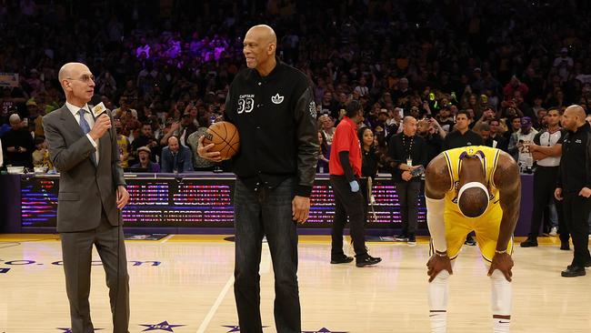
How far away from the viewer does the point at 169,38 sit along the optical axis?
64.8 ft

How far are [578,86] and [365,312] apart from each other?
11.2 metres

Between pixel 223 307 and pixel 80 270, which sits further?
pixel 223 307

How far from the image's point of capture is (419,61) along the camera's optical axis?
18.0 meters

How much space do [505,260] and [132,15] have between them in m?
18.5

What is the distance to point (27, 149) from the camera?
1297 cm

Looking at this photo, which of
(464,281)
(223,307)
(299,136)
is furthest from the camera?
(464,281)

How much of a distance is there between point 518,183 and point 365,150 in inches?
217

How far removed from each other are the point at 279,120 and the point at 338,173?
4.42 m

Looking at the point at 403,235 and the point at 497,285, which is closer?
the point at 497,285

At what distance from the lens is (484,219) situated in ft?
17.6

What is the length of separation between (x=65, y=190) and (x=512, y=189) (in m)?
3.10

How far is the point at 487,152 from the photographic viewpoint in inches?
202

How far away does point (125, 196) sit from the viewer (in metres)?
5.48

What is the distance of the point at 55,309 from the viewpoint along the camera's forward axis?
23.5 feet

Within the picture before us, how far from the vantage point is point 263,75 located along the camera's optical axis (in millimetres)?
4988

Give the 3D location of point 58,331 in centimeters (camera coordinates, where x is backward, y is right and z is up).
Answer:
(-636, -202, -141)

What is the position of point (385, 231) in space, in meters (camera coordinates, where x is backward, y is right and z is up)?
(-11.90, 1.44, -1.04)

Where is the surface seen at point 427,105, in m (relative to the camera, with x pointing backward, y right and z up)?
(-15.38, 2.72, 1.26)

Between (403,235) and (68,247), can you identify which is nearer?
(68,247)

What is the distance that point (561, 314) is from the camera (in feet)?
23.2

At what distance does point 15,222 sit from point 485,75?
10.9m

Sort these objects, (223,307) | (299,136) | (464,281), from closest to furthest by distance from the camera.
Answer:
(299,136) → (223,307) → (464,281)
